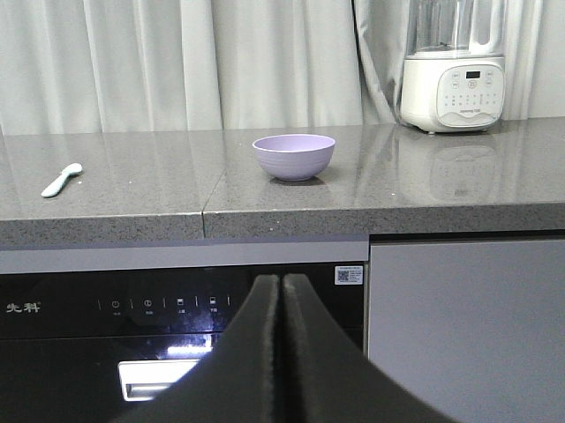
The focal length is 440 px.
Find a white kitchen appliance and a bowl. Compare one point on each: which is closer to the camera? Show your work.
White kitchen appliance: at (454, 62), depth: about 94.0 cm
Bowl: at (291, 156), depth: about 65.3 cm
Comparison: 65.3 < 94.0
Answer: bowl
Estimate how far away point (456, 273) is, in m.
0.624
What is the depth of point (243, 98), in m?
1.186
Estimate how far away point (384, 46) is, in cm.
116.9
